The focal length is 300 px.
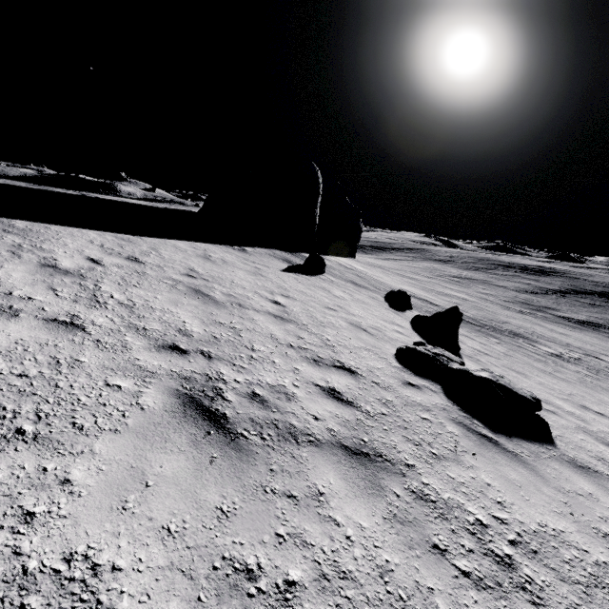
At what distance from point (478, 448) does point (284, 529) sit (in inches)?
131

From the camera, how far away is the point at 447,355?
754cm

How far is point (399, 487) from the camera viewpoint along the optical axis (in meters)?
3.06

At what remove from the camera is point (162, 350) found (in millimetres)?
4074

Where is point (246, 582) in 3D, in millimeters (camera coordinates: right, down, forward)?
(-353, 1705, 1865)

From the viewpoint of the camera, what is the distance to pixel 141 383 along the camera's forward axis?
3.31 meters

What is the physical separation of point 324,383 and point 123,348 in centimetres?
279

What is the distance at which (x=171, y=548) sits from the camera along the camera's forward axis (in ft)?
6.26

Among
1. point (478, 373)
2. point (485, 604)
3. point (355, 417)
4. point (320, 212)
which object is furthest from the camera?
point (320, 212)

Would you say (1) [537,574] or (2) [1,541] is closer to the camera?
(2) [1,541]

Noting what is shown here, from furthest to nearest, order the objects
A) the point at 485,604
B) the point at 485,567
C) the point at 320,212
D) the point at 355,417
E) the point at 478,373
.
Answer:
the point at 320,212 → the point at 478,373 → the point at 355,417 → the point at 485,567 → the point at 485,604

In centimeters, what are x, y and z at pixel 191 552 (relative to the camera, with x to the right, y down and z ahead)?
(-71, 157, 192)

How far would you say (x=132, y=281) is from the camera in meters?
6.24

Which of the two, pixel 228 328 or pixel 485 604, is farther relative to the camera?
pixel 228 328

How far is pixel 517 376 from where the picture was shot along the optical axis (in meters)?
9.45

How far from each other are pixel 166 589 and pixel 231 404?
181 centimetres

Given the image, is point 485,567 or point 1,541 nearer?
point 1,541

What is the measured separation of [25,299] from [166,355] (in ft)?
7.07

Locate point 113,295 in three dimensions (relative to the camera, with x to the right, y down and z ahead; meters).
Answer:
(-3.30, -0.16, 5.26)

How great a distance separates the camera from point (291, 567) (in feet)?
6.66

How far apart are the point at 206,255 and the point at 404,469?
9654mm

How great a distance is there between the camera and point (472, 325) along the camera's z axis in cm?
1744

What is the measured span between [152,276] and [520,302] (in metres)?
36.4
